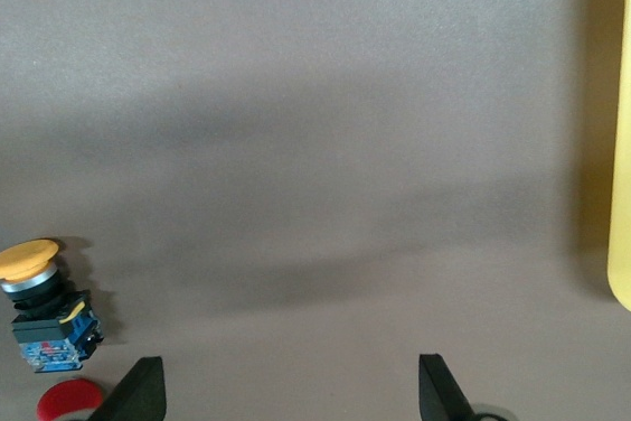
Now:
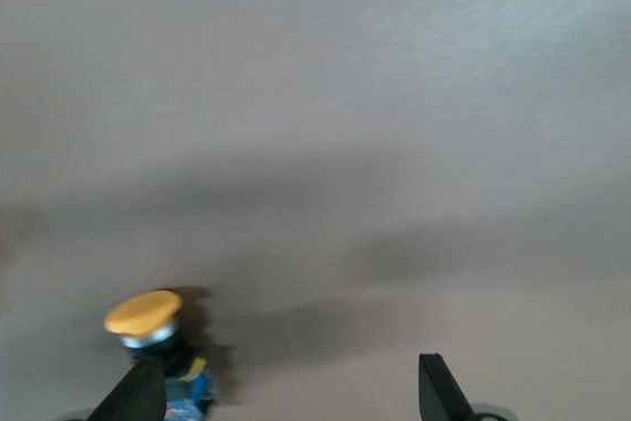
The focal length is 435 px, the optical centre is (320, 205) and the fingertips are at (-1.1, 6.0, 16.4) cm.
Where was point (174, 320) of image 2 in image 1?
[52, 267]
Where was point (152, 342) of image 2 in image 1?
[28, 286]
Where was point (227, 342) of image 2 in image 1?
[111, 288]
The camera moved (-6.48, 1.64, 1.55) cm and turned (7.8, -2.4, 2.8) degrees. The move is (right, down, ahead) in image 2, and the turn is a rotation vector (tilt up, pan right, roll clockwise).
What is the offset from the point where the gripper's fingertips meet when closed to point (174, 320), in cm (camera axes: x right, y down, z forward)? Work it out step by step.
Match in image 1: (52, 267)
Lens distortion: small
With the camera's turn undone = (52, 267) rotated by (-7.8, 2.4, -2.8) degrees = (74, 340)
Parallax in x = 74 - 174 = -100 px
Pixels from centre = 74 - 320 = -246 px
Depth = (focal length × move right - pixels from centre × move ahead) / parallax = (435 × (-6.48) - (-246) × 1.55) / (-100) = (-2818.8 - (-381.3)) / (-100) = -2437.5 / (-100) = 24.4 cm
Right of the camera = (x - centre x) × depth / focal length = (174 - 320) × 24.4 / 435 = -8.2 cm
Down from the camera = (y - centre y) × depth / focal length = (320 - 205) × 24.4 / 435 = 6.5 cm
Offset = (right, down, depth) - fingertips = (-8.2, 6.5, 24.4) - (-1.1, 6.0, 16.4) = (-7.1, 0.5, 8.0) cm
Between the fingers? no
